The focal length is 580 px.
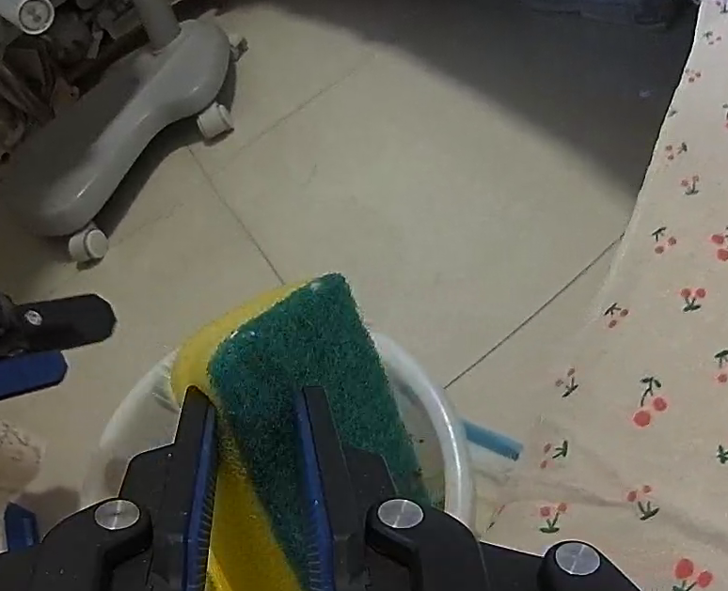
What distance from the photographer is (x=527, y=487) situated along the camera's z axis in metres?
0.194

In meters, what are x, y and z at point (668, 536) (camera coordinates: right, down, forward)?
(0.101, 0.078, 0.158)

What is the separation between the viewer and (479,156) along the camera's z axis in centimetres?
73.9

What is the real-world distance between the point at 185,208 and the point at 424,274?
45.6 cm

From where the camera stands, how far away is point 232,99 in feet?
3.525

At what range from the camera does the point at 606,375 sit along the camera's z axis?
0.205 m

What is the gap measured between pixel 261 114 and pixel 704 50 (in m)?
0.847

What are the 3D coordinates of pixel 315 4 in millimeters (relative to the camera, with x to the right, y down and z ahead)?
(-90, -656, 1192)

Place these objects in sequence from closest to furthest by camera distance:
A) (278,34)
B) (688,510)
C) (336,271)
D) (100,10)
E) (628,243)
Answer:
(688,510) → (628,243) → (336,271) → (278,34) → (100,10)

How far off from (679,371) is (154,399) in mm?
242

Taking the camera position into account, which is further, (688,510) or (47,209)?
(47,209)

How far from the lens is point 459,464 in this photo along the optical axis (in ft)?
0.703

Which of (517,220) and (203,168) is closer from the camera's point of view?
(517,220)

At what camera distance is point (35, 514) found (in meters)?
0.642

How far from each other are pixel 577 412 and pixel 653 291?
5.9 cm

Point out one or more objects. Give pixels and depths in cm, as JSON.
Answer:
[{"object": "sponge", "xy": [270, 392], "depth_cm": 11.9}]

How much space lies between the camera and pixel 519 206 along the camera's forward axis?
0.670 metres

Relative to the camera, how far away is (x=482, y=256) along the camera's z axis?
65.0cm
